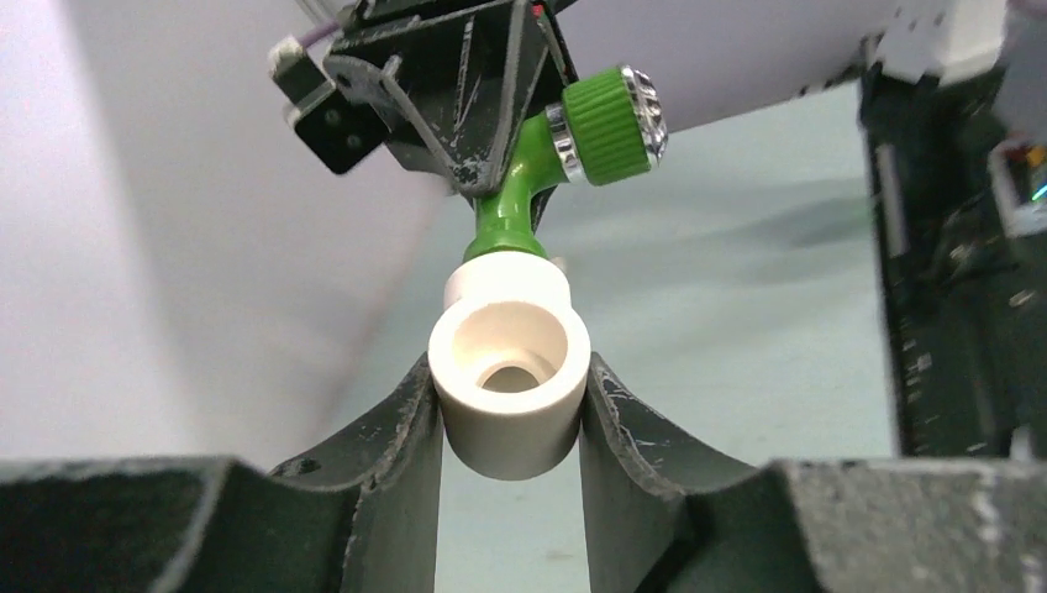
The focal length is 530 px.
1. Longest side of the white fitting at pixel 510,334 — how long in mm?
57mm.
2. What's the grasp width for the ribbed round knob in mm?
31mm.
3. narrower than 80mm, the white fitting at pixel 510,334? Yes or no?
Yes.
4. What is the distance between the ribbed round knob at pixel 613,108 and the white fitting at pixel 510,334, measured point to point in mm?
91mm.
